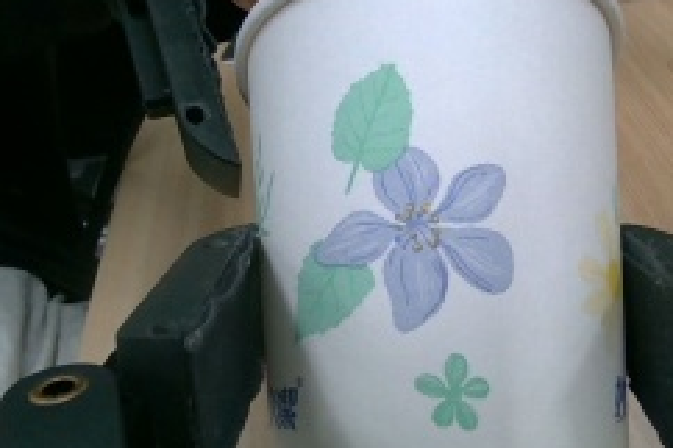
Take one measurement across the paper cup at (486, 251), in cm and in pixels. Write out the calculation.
Actual size: about 5.0 cm
Endpoints: (266, 256), (617, 249)
Size in the image = sqrt((617 - 266)^2 + (256 - 249)^2) = 351 px
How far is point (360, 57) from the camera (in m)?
0.08
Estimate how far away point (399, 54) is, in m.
0.08
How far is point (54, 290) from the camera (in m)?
0.35
